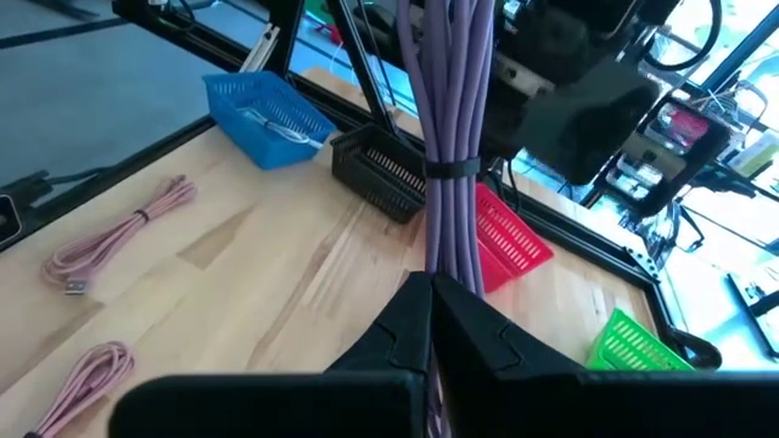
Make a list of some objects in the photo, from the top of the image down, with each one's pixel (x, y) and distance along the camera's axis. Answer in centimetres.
1. blue plastic basket: [264, 93], 59.0 cm
2. white cable: [291, 135], 49.4 cm
3. black plastic basket: [381, 169], 61.2 cm
4. red plastic basket: [509, 250], 58.1 cm
5. pink usb cable: [72, 267], 32.6 cm
6. green plastic basket: [623, 344], 51.0 cm
7. pink usb cable: [105, 365], 28.5 cm

